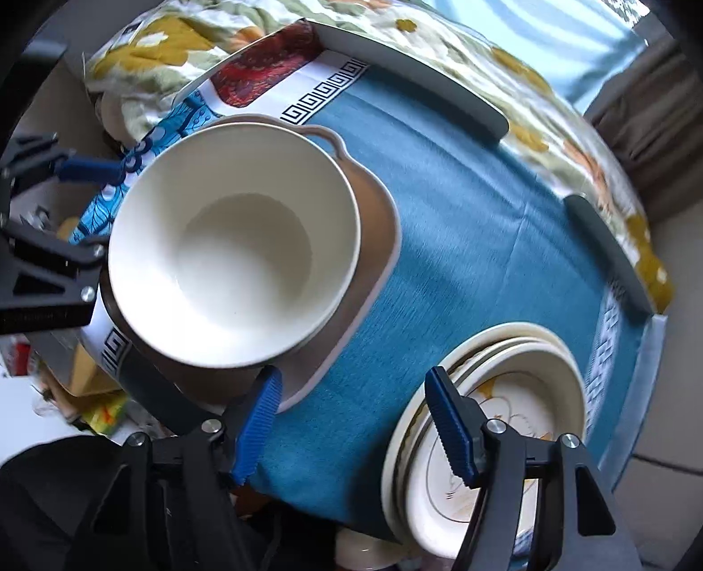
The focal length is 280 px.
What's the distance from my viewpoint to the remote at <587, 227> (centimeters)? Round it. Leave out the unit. remote not found
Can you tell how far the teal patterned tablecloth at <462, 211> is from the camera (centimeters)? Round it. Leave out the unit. 22
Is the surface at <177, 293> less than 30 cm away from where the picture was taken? yes
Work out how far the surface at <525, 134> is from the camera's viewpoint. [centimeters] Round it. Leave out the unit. 46
